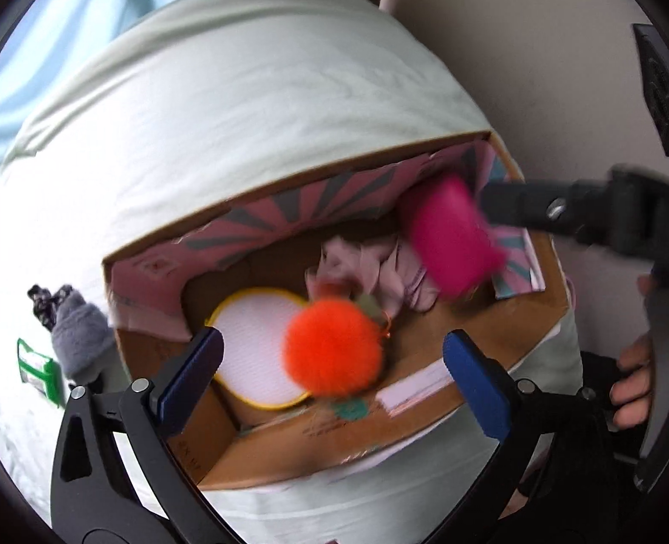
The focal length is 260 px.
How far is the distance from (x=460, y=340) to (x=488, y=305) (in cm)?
17.1

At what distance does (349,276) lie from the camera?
0.650 feet

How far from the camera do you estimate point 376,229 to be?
246mm

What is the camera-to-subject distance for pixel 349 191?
18.8 centimetres

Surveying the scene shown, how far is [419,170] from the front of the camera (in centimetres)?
19.1

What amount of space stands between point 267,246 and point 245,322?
0.070 metres

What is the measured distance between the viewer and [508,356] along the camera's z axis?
0.143 metres

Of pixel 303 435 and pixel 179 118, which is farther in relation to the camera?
pixel 179 118

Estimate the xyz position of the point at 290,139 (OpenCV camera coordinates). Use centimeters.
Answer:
(-4.9, -14.7, 26.2)

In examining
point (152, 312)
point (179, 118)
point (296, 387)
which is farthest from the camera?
point (179, 118)

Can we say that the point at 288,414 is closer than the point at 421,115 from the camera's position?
Yes

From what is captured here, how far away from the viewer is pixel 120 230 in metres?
0.231

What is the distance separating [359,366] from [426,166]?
0.525ft

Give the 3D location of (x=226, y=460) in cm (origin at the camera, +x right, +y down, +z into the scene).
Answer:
(-8.1, 14.5, 14.9)

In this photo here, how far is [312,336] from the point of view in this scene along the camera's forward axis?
176 millimetres

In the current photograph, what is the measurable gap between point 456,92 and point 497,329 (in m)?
0.346

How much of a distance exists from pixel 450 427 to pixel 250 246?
0.261m

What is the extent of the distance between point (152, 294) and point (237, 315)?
0.077 meters

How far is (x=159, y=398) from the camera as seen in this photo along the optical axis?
0.202 feet

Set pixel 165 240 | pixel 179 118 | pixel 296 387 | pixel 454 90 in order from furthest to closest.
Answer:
pixel 454 90 → pixel 179 118 → pixel 296 387 → pixel 165 240

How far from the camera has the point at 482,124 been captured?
0.943 feet

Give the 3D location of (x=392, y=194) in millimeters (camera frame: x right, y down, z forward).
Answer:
(50, -67, 215)

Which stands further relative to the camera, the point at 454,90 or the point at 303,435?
the point at 454,90
